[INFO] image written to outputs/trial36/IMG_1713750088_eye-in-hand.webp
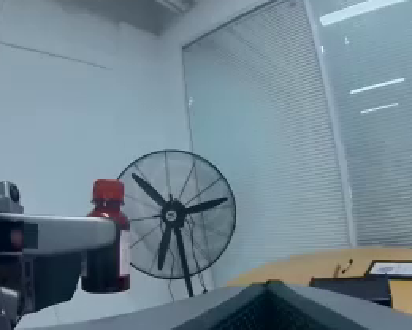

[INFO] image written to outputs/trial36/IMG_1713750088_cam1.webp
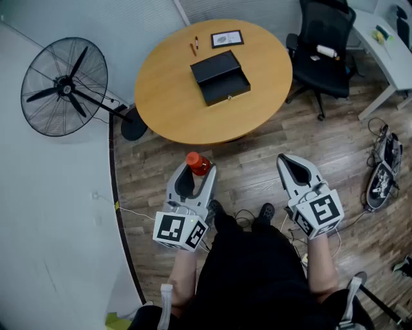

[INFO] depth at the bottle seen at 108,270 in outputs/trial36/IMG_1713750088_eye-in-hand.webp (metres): 0.20
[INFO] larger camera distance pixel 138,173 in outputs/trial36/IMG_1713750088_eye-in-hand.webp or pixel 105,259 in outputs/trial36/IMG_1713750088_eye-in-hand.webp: pixel 138,173 in outputs/trial36/IMG_1713750088_eye-in-hand.webp
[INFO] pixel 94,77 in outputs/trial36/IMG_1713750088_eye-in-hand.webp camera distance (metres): 1.69
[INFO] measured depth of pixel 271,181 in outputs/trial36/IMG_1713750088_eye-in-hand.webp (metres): 1.43
